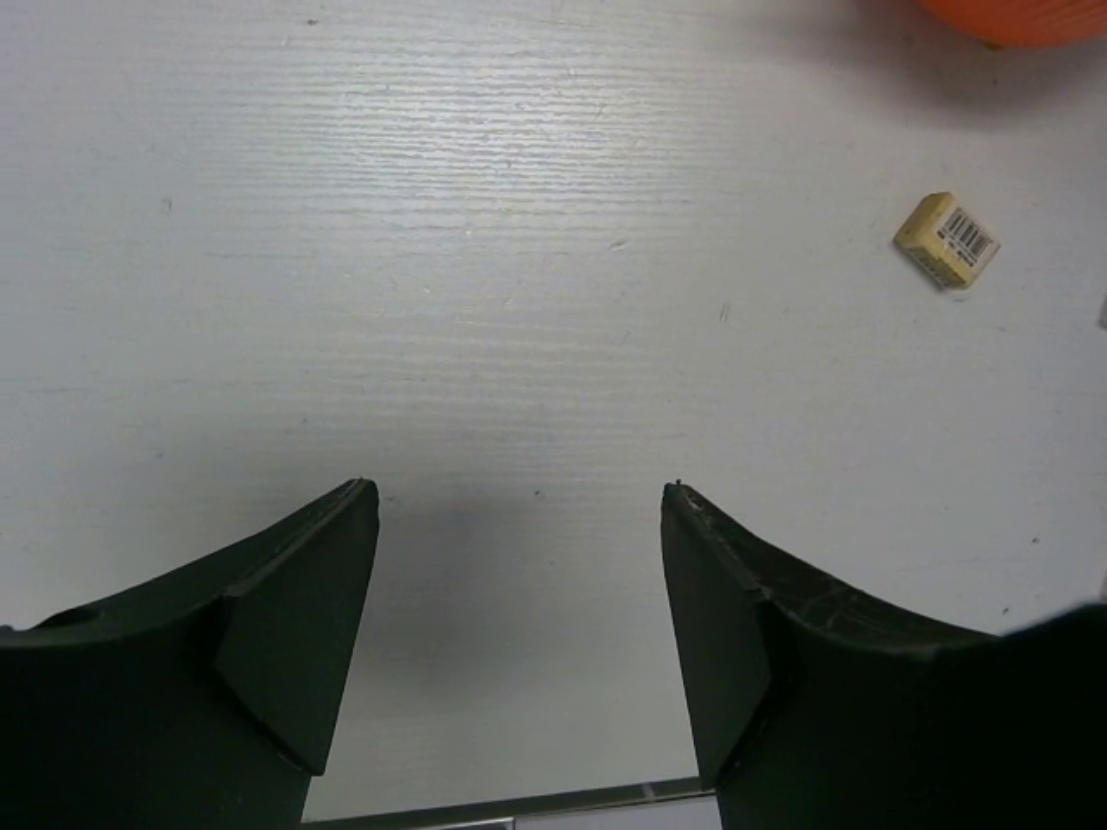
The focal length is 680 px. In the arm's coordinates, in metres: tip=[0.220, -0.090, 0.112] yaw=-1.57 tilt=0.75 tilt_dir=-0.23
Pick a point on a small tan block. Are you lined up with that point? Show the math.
Small tan block: at (943, 237)
Going straight down, the gripper lands at: (469, 423)
Error right in the image ≈ 0.177 m
Error up in the image ≈ 0.069 m
Image right, in the arm's axes = (cos(yaw), sin(yaw)) = (cos(-1.57), sin(-1.57)) = (0.001, -1.000)
Image up, in the arm's axes = (-sin(yaw), cos(yaw)) = (1.000, 0.001)
Move = error right × image right + error up × image up = 0.177 × (0.001, -1.000) + 0.069 × (1.000, 0.001) = (0.069, -0.177) m
New position = tip + move = (0.220, -0.090) + (0.069, -0.177) = (0.289, -0.267) m
Distance to move = √(0.069² + (-0.177)²) = 0.190 m
Lined up (within 0.02 m)? 0.190 ≥ 0.02, so no
